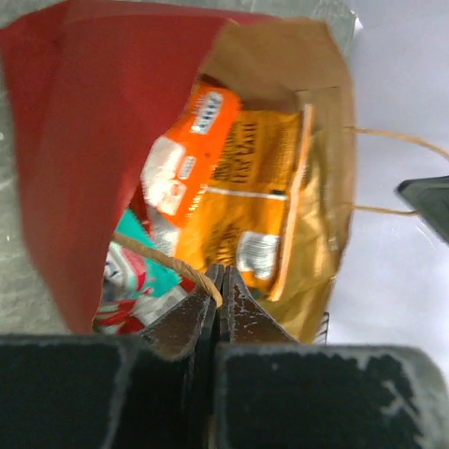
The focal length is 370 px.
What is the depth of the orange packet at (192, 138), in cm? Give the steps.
Physical size: about 12.4 cm
Edges: (157, 210), (217, 88)
Size in the image = sqrt((217 - 157)^2 + (210 - 88)^2) = 136 px
Distance from the camera = focal length * physical size / size in the image = 370 * 12.4 / 136 = 33.7 cm
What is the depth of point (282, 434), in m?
0.030
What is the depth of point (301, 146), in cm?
33.8
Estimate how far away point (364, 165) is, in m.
0.876
